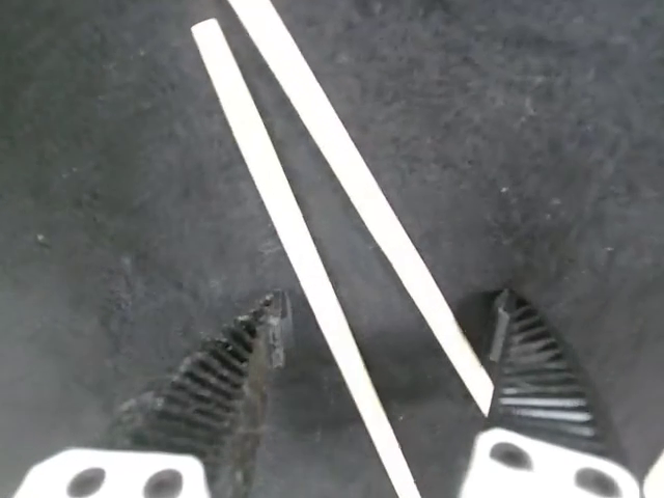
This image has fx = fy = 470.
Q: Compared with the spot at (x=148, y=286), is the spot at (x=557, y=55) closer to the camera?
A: Yes.
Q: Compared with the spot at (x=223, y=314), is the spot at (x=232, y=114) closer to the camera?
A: Yes.
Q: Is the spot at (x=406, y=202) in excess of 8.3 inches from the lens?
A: No.
